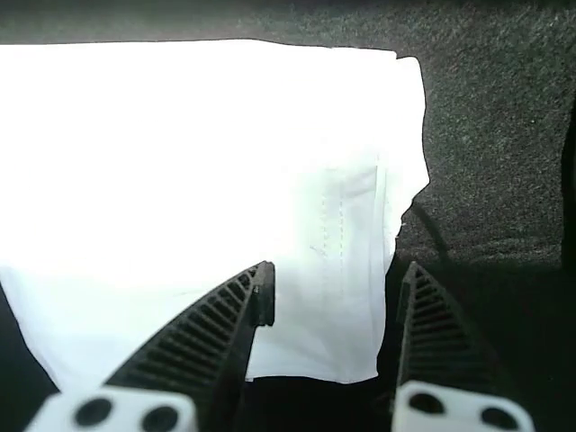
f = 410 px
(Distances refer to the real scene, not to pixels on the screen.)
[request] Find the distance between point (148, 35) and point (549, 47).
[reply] Roughly 14.8cm in a straight line.
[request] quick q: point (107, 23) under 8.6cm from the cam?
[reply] no
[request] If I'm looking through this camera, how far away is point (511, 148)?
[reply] Looks like 16.3cm.
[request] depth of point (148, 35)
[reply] It's roughly 15.4cm from the lens.
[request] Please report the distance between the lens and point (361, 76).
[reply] Looks like 15.4cm.
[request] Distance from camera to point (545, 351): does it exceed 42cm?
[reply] no
